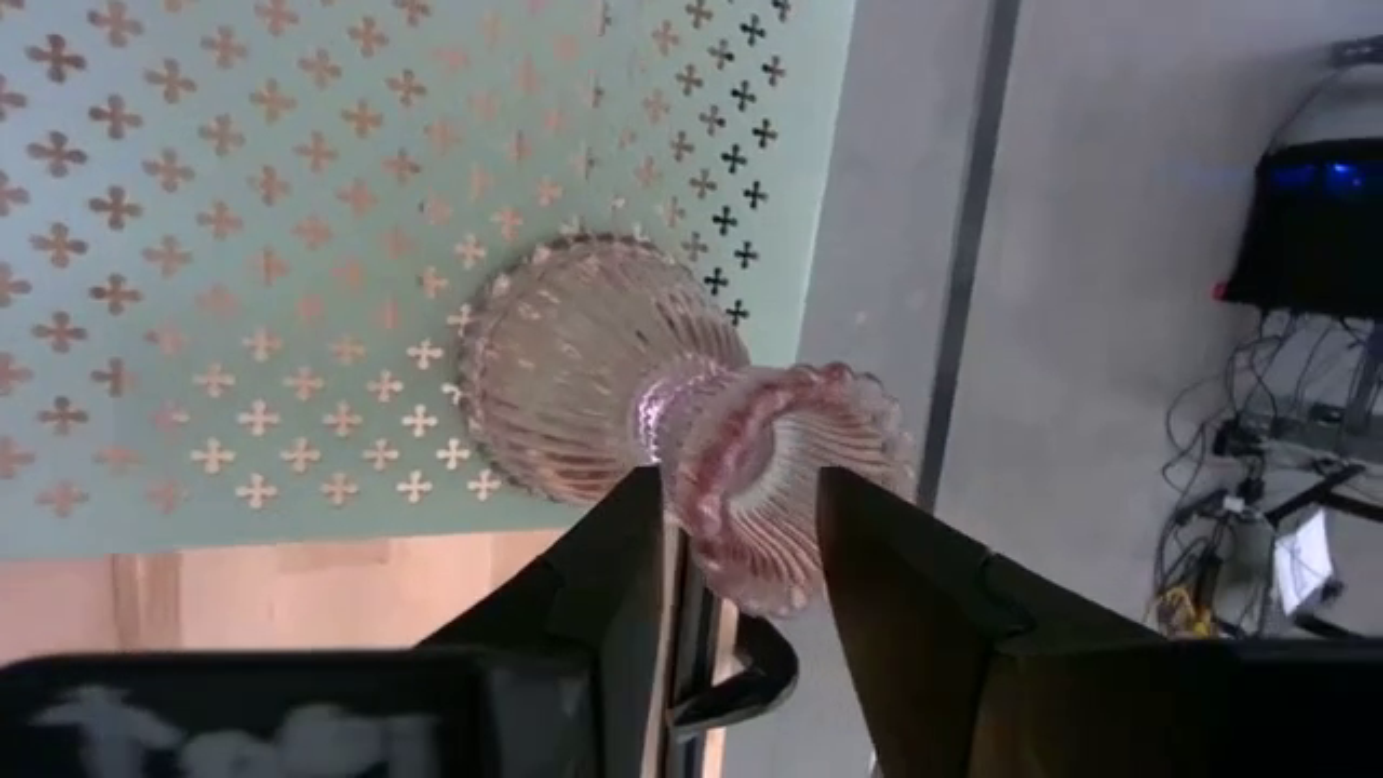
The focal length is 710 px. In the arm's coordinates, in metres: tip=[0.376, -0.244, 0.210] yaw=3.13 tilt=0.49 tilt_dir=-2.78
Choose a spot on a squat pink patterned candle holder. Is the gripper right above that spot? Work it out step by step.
Squat pink patterned candle holder: at (612, 381)
Going straight down, the gripper lands at: (755, 506)
Error right in the picture ~ -0.006 m
Error up in the picture ~ 0.012 m
Picture right, in the arm's axes = (cos(yaw), sin(yaw)) = (cos(3.13), sin(3.13)) = (-1.000, 0.012)
Picture up, in the arm's axes = (-sin(yaw), cos(yaw)) = (-0.012, -1.000)
Move = error right * picture right + error up * picture up = -0.006 * (-1.000, 0.012) + 0.012 * (-0.012, -1.000) = (0.006, -0.012) m
Goal = tip + move = (0.376, -0.244) + (0.006, -0.012) = (0.382, -0.256) m
Distance to move = sqrt(0.006**2 + (-0.012)**2) = 0.013 m
Lined up (within 0.02 m)? 0.013 < 0.02, so yes
